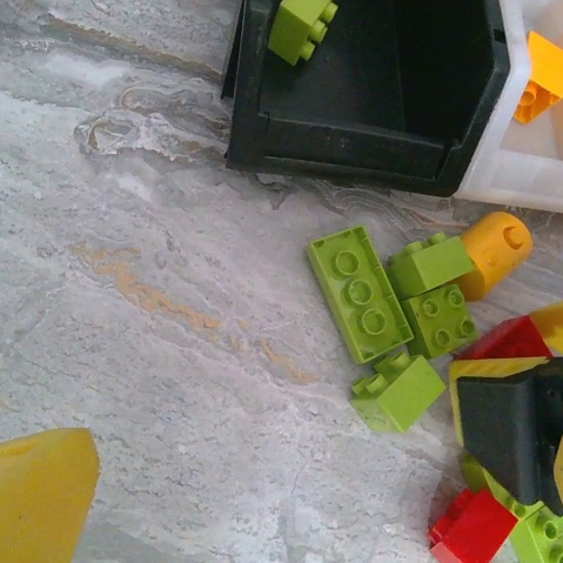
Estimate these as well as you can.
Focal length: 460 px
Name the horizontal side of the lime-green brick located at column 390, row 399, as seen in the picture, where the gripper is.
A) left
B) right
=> A
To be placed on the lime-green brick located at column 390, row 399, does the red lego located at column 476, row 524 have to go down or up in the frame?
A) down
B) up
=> B
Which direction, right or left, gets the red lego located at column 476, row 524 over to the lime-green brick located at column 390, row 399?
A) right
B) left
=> B
